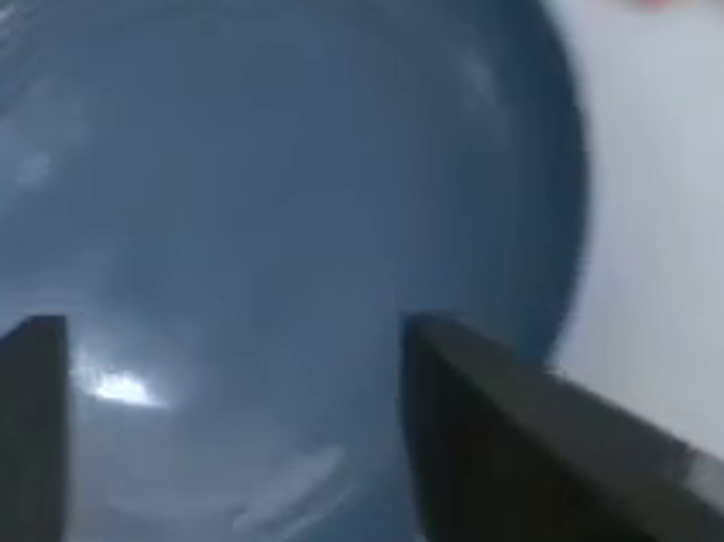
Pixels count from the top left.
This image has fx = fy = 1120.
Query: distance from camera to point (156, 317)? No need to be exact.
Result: It's 32 centimeters away.
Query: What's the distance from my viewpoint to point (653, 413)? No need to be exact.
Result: I'd say 28 centimeters.
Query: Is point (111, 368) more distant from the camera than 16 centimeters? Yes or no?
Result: yes
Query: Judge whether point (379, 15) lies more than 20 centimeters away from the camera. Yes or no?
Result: yes
